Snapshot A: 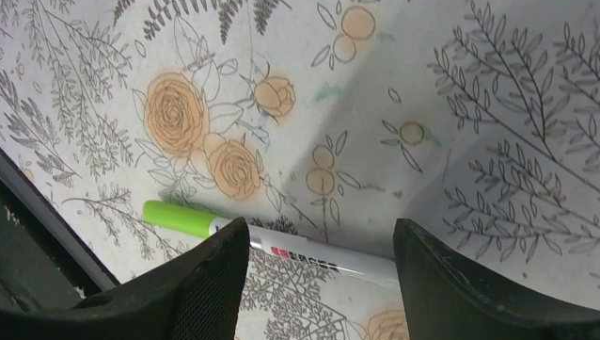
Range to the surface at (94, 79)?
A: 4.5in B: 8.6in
B
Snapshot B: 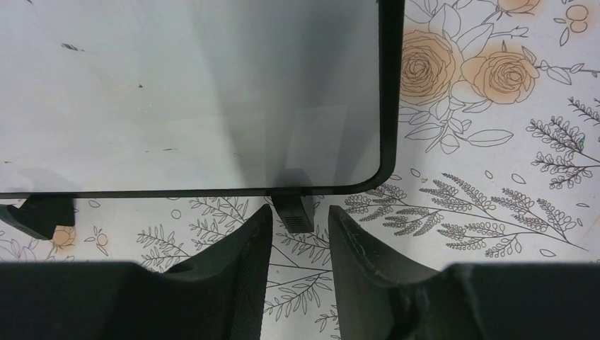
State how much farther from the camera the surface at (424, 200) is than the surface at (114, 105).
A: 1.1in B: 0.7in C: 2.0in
C
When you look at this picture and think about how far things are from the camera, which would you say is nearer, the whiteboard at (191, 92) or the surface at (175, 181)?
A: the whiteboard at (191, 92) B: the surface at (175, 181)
A
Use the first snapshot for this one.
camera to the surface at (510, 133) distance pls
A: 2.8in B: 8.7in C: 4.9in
C
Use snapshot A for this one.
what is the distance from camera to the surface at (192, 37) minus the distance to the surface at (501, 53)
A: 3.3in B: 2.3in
B
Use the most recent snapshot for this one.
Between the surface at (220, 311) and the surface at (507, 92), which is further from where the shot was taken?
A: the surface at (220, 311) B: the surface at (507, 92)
B
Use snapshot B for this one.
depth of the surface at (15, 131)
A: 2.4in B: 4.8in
B
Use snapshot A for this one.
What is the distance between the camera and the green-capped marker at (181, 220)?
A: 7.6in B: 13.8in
A
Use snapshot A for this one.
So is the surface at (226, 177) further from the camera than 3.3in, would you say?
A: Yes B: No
A
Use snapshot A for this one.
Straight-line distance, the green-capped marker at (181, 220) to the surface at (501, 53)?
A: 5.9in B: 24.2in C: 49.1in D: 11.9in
A
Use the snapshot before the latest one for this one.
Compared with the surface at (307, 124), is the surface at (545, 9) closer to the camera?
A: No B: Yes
B
